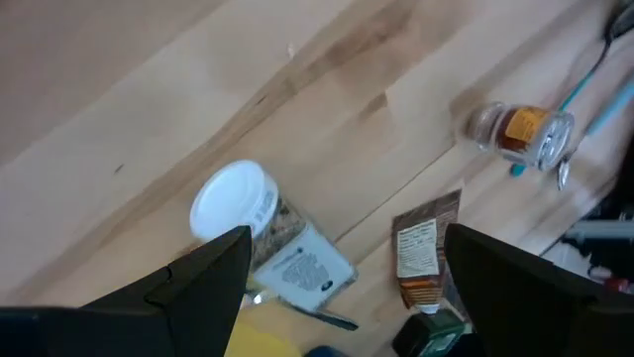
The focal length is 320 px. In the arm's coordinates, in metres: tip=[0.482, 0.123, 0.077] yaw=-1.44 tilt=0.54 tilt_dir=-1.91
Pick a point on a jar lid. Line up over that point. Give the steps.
Jar lid: pixel (230, 199)
Spot straight below the gripper: (264, 139)
Offset right in the picture ≈ -0.027 m
Offset up in the picture ≈ -0.014 m
Picture right, in the arm's axes = (cos(yaw), sin(yaw)) = (cos(-1.44), sin(-1.44)) = (0.130, -0.991)
Picture up, in the arm's axes = (-sin(yaw), cos(yaw)) = (0.991, 0.130)
Move = offset right × picture right + offset up × picture up = -0.027 × (0.130, -0.991) + (-0.014) × (0.991, 0.130) = (-0.017, 0.025) m
New position = tip + move = (0.482, 0.123) + (-0.017, 0.025) = (0.465, 0.148) m
Distance to move = √((-0.017)² + 0.025²) = 0.030 m
Already lined up (within 0.02 m)? 0.030 ≥ 0.02, so no
